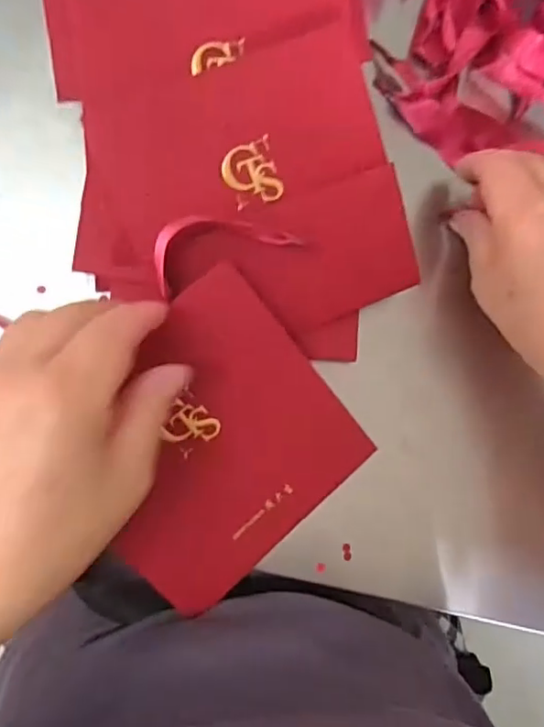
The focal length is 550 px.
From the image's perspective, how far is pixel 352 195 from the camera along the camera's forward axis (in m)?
0.290

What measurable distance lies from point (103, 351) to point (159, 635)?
178mm

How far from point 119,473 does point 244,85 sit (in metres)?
0.201

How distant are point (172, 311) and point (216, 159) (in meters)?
0.082

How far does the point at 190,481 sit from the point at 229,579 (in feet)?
0.199

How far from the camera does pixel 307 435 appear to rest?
1.000 feet

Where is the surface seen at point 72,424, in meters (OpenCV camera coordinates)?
(-0.071, 0.022, 0.194)

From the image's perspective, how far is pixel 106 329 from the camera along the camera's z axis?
0.698 ft

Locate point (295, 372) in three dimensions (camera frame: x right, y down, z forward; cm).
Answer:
(1.3, 0.5, 29.7)

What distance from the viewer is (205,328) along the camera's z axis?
27.6 centimetres

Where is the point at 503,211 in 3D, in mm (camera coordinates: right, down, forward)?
(119, -78, 285)

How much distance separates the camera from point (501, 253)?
0.289 meters

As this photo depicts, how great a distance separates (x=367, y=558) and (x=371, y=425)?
8.1 centimetres

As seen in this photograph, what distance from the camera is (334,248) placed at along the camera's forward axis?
0.972 feet

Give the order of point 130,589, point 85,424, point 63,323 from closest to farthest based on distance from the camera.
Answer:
1. point 85,424
2. point 63,323
3. point 130,589

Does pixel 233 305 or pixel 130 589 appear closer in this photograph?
pixel 233 305

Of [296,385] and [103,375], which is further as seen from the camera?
[296,385]

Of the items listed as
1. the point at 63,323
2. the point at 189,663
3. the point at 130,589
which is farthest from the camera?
the point at 130,589

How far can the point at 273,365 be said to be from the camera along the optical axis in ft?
0.961

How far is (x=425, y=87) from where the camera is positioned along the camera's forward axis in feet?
1.095

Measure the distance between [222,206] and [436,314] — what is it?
0.165 metres

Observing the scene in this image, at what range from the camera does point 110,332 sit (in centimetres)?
21.2

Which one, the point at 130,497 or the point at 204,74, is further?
the point at 204,74
